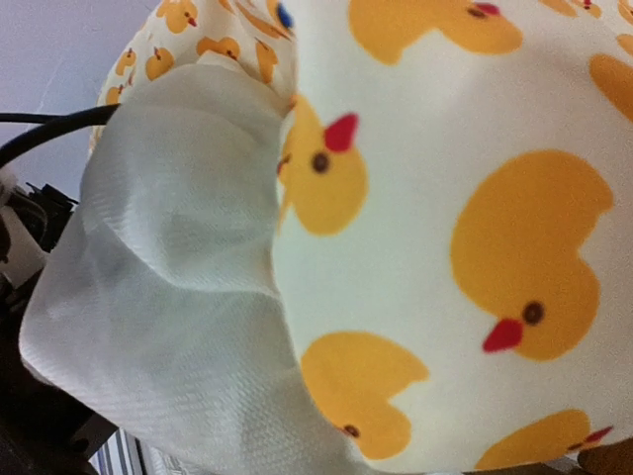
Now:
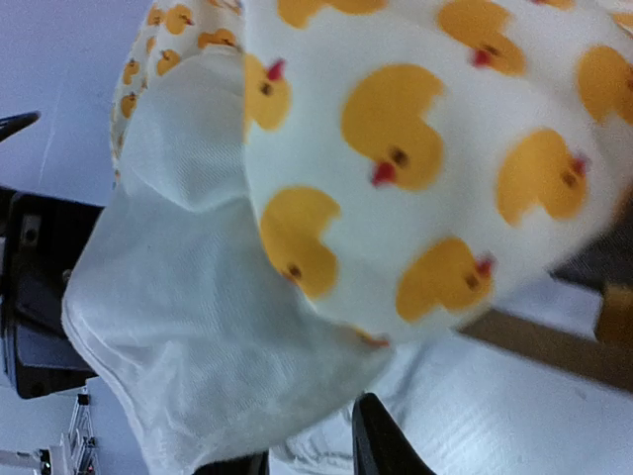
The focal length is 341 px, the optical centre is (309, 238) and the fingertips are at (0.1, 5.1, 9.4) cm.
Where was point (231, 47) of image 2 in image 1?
[235, 62]
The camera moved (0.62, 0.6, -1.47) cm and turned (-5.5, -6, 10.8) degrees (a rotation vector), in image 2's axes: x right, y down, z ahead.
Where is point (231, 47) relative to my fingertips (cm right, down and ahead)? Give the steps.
In image 1: (235, 62)
Lens distortion: too large to triangulate
Estimated depth ≈ 11.7 cm
Right of the camera ≈ -3.1 cm
Down from the camera ≈ -7.5 cm
Offset = (right, down, depth) - fingertips = (-3.1, -7.5, 11.7) - (0.1, 5.1, 9.4) = (-3.2, -12.6, 2.3) cm
Between the fingers? no
